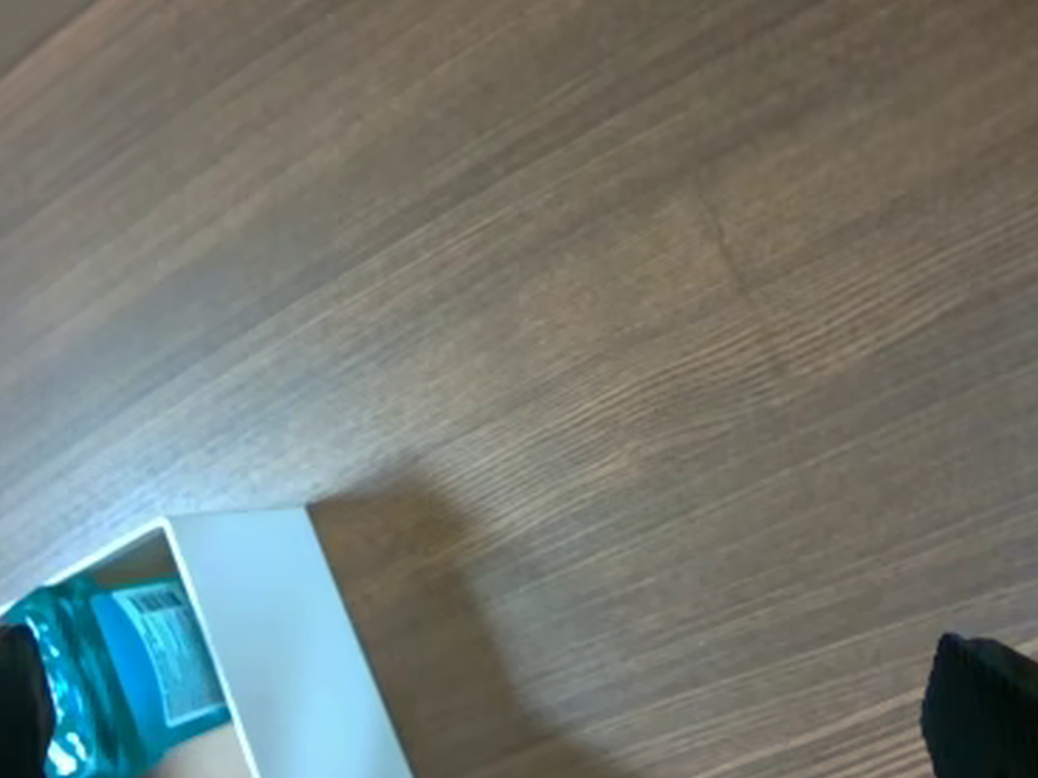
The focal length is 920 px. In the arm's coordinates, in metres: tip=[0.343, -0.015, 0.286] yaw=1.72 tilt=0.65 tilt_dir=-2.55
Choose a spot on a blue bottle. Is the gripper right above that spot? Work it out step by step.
Blue bottle: at (128, 661)
Spot straight below the gripper: (738, 526)
Gap right in the image ≈ -0.218 m
Gap up in the image ≈ -0.049 m
Image right, in the arm's axes = (cos(yaw), sin(yaw)) = (cos(1.72), sin(1.72)) = (-0.149, 0.989)
Image up, in the arm's axes = (-sin(yaw), cos(yaw)) = (-0.989, -0.149)
Move = gap right · image right + gap up · image up = -0.218 · (-0.149, 0.989) + (-0.049) · (-0.989, -0.149) = (0.081, -0.208) m
New position = tip + move = (0.343, -0.015) + (0.081, -0.208) = (0.424, -0.223) m
Distance to move = √(0.081² + (-0.208)²) = 0.223 m
Lined up (within 0.02 m)? 0.223 ≥ 0.02, so no
